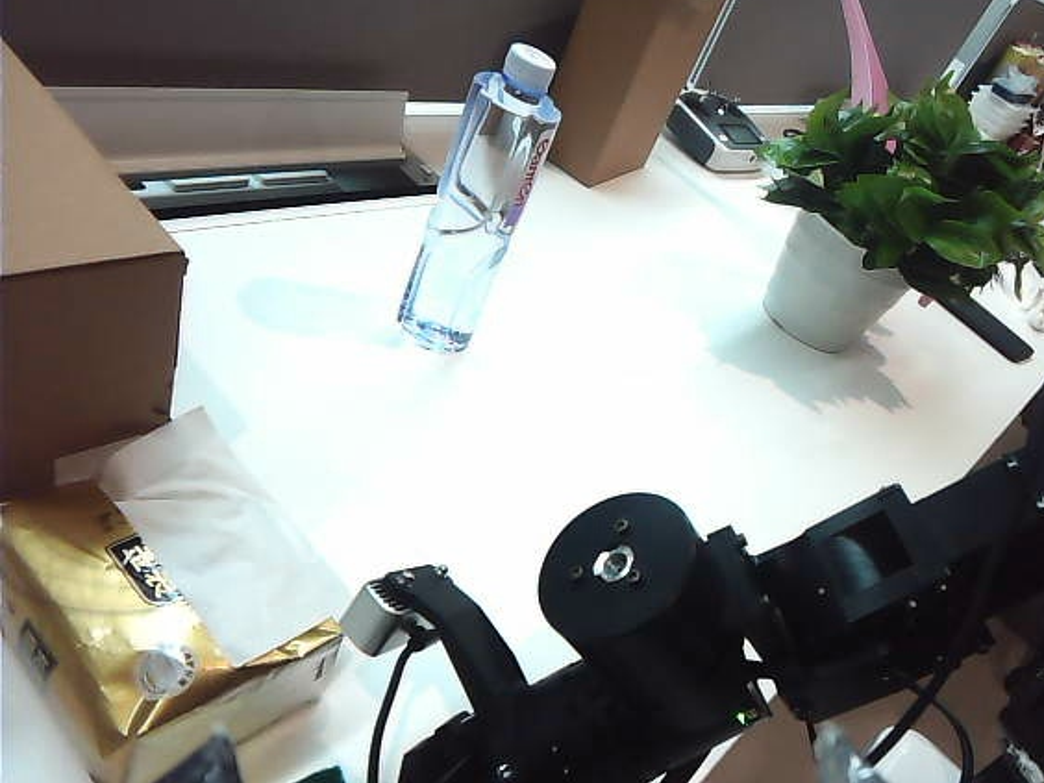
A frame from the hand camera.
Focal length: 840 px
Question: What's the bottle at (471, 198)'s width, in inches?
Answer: 2.4 inches

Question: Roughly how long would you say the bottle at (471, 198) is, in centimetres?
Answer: 23.5 centimetres

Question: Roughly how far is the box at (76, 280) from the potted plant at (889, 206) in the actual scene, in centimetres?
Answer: 66.7 centimetres

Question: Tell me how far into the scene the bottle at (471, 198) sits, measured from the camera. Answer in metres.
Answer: 0.586 metres

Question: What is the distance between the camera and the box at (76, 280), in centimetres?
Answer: 33.0 centimetres

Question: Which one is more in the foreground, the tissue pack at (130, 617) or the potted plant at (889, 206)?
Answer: the tissue pack

